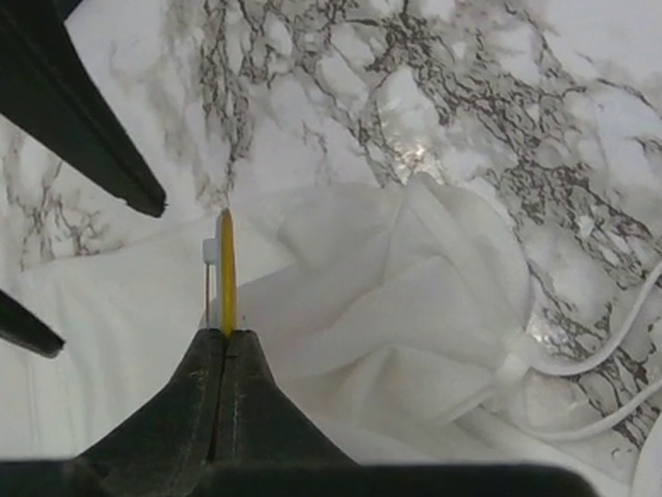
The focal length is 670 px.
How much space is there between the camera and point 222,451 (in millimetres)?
82

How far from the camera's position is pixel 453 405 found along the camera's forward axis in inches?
9.32

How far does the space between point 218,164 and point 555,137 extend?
0.466ft

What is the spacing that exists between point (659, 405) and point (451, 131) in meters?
0.123

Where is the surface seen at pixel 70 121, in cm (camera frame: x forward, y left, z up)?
(13.9, 5.6, 2.7)

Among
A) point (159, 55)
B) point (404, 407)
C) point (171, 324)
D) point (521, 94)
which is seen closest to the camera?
point (404, 407)

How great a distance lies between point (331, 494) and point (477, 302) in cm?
22.1

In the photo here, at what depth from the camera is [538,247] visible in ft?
0.828

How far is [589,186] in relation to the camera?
25.2 centimetres

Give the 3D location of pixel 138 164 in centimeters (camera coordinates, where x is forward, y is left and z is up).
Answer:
(15.1, 4.5, 2.0)

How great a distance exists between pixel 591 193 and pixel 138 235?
19.3 cm

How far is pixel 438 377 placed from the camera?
240 mm

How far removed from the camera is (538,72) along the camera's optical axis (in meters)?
0.269

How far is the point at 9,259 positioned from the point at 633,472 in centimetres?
29.2

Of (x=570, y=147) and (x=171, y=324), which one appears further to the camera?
(x=171, y=324)

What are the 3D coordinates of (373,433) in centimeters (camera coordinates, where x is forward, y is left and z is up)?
(24.1, -1.5, -6.6)

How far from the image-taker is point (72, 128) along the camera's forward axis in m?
0.142

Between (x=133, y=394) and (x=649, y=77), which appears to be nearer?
(x=649, y=77)

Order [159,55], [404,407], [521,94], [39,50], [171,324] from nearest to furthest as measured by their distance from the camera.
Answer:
[39,50] → [404,407] → [521,94] → [171,324] → [159,55]

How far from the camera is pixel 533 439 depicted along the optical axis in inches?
9.24

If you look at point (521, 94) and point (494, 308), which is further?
point (521, 94)

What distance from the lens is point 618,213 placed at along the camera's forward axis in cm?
24.7
